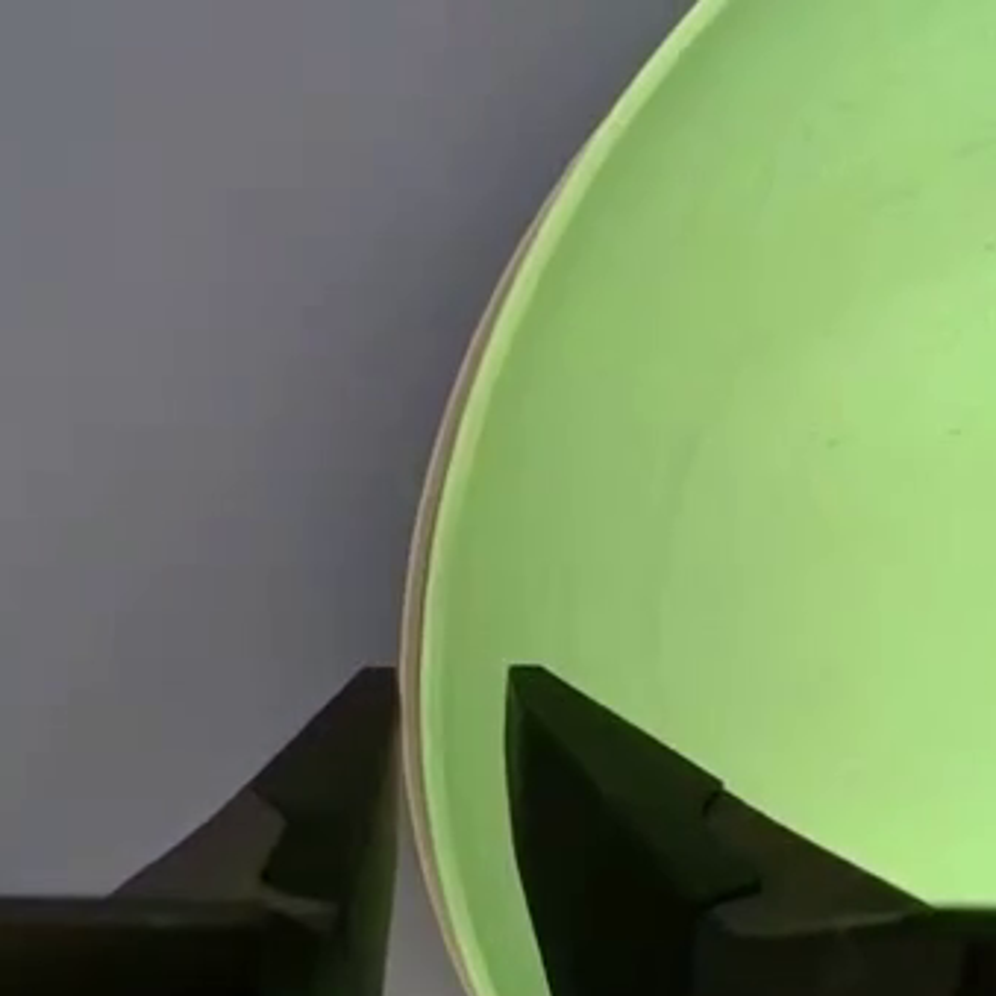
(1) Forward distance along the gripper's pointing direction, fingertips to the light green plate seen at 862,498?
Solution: ~5.5 centimetres
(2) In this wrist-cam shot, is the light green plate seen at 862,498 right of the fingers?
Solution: yep
